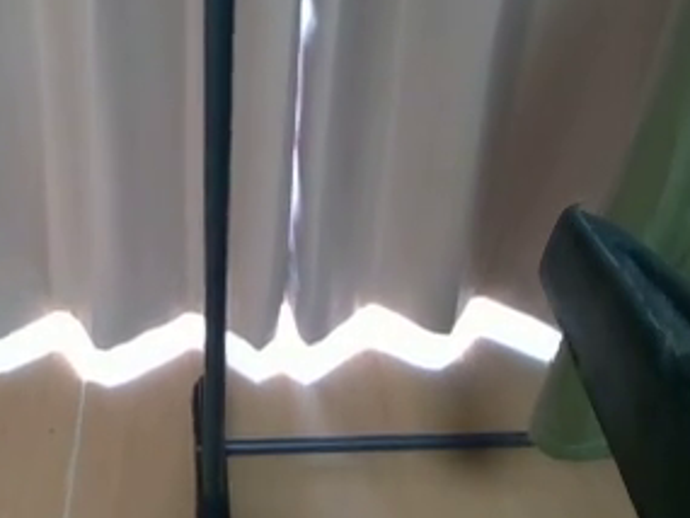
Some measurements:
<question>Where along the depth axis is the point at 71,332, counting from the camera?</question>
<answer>105.9 cm</answer>
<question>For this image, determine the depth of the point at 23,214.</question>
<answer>95.1 cm</answer>
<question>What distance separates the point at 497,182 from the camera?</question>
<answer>102.6 cm</answer>
